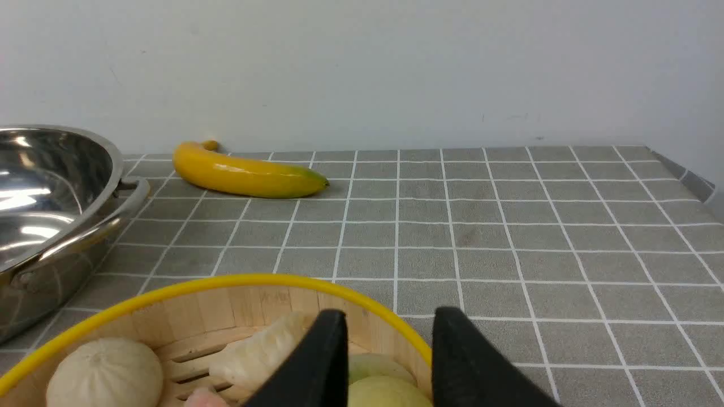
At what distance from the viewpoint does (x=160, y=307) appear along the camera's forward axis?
10.63 inches

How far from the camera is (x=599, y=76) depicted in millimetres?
496

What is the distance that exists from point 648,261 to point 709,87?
0.244 m

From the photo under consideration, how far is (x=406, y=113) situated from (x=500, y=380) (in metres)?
0.456

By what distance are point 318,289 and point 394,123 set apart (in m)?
0.289

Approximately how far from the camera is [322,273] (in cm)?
35.8

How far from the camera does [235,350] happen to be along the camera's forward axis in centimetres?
25.9

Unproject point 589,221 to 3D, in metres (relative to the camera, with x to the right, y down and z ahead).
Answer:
(0.174, 0.007, 0.415)

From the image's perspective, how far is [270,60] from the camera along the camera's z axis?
492 millimetres

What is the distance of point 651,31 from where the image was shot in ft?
1.547

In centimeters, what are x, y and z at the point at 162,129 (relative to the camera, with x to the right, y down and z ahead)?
(-21.8, -8.7, 53.6)

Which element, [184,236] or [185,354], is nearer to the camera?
[185,354]

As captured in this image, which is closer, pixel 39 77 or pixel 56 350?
pixel 56 350

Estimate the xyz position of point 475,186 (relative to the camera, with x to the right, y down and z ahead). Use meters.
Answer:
(0.094, -0.024, 0.467)

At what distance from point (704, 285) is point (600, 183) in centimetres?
14.4

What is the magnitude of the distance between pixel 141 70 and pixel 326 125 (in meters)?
0.185

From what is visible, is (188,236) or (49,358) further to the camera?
(188,236)

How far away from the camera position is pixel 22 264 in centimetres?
27.1

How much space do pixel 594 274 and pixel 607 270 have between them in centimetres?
1.1

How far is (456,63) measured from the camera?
491 millimetres

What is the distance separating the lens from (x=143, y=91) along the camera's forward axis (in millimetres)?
512

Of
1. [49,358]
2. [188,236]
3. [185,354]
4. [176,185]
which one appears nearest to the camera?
[49,358]

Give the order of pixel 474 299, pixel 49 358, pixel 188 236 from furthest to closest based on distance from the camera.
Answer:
pixel 188 236 > pixel 474 299 > pixel 49 358
